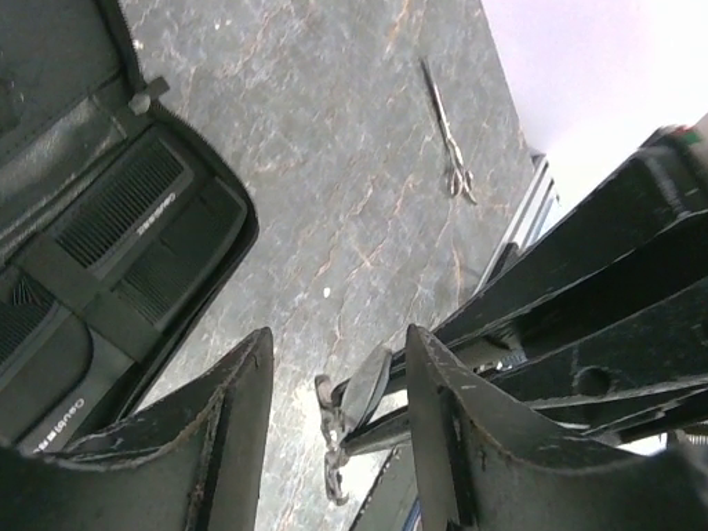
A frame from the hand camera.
Work out which of pixel x=562, y=328 and pixel x=467, y=377 is closer to the camera.
Answer:
Pixel x=467, y=377
What is the Euclidean distance between pixel x=291, y=491 and pixel x=232, y=302? Spell it out.
Answer:
Five inches
distance camera pixel x=701, y=384
Spell it out.
Answer:
Five inches
Pixel x=159, y=135 and pixel x=232, y=302: which of them is farther from the lens?
Answer:
Pixel x=232, y=302
